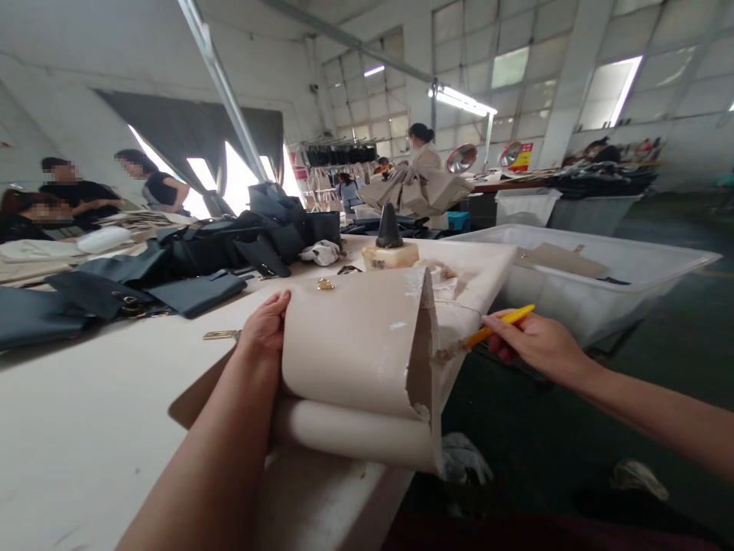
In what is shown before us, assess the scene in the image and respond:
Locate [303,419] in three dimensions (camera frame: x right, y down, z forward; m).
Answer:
(-0.063, 0.192, 0.241)

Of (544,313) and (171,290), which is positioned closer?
(171,290)

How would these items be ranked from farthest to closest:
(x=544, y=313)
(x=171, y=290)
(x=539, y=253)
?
(x=539, y=253), (x=544, y=313), (x=171, y=290)

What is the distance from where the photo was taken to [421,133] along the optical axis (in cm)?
216.0

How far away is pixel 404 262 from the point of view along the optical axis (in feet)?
1.987

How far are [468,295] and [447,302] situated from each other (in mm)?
54

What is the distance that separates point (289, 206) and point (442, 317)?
68.1 centimetres

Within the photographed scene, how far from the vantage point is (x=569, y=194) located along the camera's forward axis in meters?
2.526

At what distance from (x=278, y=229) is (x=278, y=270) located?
0.189 m

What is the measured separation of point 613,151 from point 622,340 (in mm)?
8278

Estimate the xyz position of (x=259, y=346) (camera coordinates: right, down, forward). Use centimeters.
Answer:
(-12.6, 11.1, 28.6)

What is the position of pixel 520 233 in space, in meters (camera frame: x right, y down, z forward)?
(0.823, -0.298, 1.314)

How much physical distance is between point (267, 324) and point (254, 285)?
477 millimetres

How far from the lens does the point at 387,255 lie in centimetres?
59.0

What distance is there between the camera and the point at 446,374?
342 mm

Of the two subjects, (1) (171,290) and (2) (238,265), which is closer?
(1) (171,290)

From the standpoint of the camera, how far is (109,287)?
0.605 meters

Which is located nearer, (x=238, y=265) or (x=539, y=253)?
(x=238, y=265)

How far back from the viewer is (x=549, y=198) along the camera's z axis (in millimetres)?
2338

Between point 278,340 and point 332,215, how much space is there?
30.68 inches

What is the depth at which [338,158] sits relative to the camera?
6288mm

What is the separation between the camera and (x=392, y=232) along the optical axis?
1.944ft

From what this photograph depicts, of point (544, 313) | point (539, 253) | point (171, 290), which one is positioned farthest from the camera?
point (539, 253)
